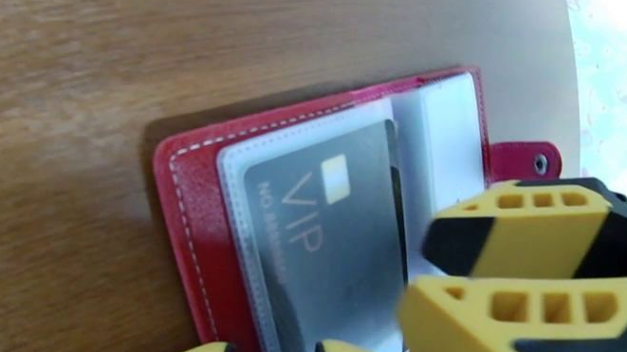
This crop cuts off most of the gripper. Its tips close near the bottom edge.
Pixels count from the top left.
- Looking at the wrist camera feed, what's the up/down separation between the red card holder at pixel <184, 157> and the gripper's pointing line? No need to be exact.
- Up: 2 inches
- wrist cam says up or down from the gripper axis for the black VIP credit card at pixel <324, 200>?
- Up
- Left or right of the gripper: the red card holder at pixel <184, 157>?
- Left
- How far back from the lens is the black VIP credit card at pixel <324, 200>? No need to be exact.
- About 4 inches
